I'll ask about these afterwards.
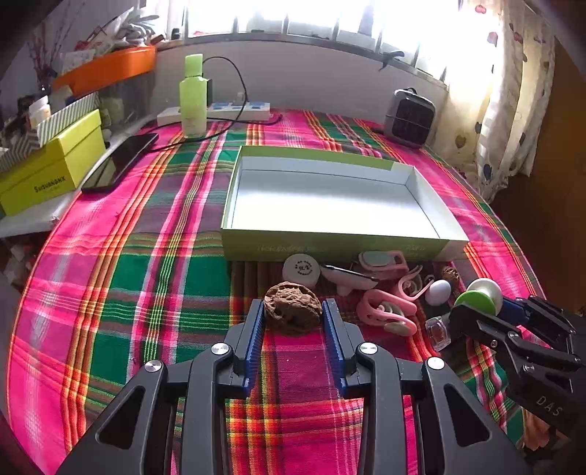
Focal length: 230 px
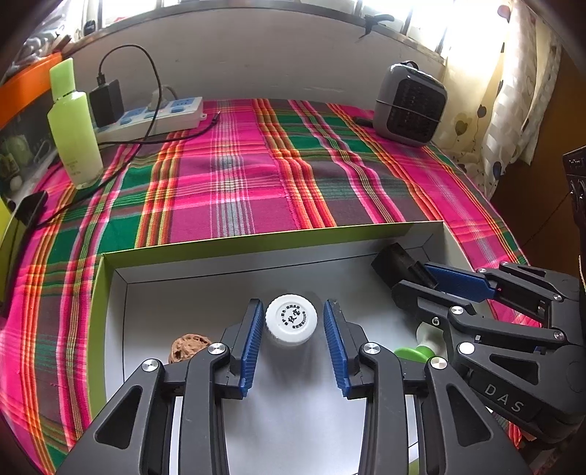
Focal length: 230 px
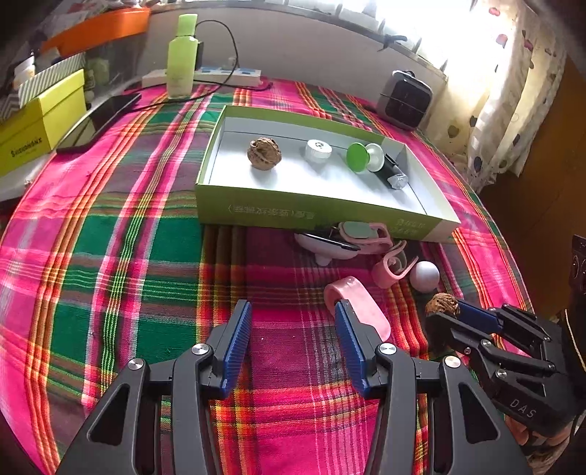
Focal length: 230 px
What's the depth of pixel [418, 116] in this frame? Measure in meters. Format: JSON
{"answer_m": 0.392}
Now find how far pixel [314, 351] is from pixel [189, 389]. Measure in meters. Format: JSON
{"answer_m": 0.082}
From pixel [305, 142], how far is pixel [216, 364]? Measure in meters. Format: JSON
{"answer_m": 0.250}
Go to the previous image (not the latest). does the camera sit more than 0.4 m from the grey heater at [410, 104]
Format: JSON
{"answer": false}
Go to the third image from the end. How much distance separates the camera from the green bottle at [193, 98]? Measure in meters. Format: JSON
{"answer_m": 0.283}
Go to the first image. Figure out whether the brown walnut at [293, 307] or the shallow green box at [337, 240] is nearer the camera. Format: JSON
{"answer": "brown walnut"}
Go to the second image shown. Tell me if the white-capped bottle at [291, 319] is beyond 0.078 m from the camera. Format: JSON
{"answer": true}
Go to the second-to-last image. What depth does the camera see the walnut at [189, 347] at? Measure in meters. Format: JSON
{"answer_m": 0.089}
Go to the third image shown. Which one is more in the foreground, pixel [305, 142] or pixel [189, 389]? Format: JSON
{"answer": "pixel [189, 389]"}
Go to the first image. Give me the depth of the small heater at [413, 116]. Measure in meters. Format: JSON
{"answer_m": 0.391}
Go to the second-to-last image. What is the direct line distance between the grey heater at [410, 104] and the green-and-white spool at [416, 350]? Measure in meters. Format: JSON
{"answer_m": 0.332}
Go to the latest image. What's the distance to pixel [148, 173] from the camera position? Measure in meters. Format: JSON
{"answer_m": 0.169}
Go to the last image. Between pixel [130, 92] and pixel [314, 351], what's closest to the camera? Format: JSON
{"answer": "pixel [314, 351]"}
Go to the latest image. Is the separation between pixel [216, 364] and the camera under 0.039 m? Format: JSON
{"answer": false}
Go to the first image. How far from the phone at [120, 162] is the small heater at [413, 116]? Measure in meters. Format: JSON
{"answer_m": 0.573}
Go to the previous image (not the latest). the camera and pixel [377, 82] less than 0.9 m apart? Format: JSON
{"answer": true}
